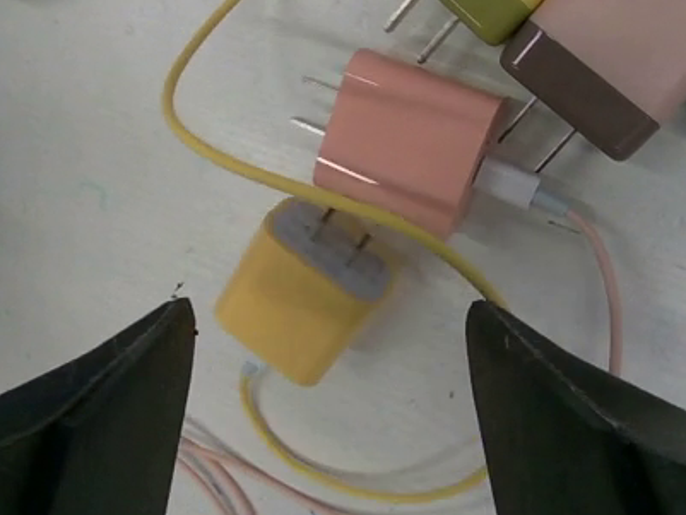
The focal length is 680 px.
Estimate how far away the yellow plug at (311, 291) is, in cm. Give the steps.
True span: about 4.0 cm
Edge pixels: (252, 245), (360, 329)
Span in pixels = sqrt((360 - 252)^2 + (329 - 245)^2) = 137 px
Depth = focal length * true span / span in pixels = 680 * 4.0 / 137 = 19.9 cm
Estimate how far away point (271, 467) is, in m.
0.253
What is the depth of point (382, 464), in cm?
23.5
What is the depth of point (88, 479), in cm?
8.6
